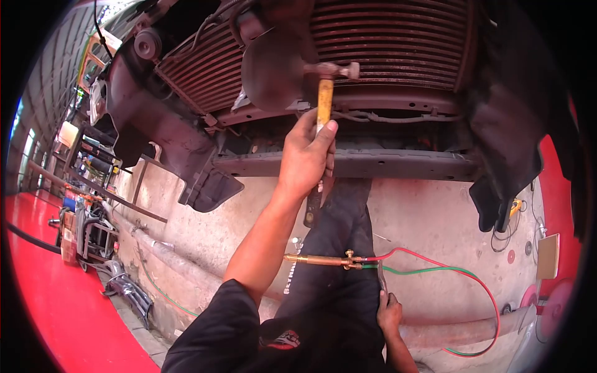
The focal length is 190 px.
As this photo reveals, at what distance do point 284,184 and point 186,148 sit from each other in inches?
15.09

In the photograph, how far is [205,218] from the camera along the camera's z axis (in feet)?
4.26

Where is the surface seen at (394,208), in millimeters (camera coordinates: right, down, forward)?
(492, 70, 859)

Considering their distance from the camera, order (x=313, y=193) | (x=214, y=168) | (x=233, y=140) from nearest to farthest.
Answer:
(x=313, y=193), (x=214, y=168), (x=233, y=140)

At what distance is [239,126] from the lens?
629 millimetres

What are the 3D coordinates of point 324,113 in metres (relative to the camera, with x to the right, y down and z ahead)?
(0.043, -0.120, 0.261)

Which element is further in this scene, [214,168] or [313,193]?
[214,168]

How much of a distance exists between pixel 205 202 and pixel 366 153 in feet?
1.59

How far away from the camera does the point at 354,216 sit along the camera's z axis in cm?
68.9

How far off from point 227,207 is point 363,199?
0.89m

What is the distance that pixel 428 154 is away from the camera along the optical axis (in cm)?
34.0

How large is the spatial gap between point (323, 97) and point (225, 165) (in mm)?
404

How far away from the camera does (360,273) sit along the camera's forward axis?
0.54 metres

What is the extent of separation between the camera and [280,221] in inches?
11.20

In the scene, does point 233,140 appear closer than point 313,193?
No

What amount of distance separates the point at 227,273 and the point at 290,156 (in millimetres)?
245

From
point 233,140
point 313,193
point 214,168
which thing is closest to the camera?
point 313,193

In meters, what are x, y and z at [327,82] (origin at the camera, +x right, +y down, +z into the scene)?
(0.045, -0.163, 0.240)

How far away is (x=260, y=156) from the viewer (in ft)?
1.62

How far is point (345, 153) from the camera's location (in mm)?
409

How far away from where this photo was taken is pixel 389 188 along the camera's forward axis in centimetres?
90.8

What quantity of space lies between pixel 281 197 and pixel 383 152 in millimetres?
256

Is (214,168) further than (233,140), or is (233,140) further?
(233,140)
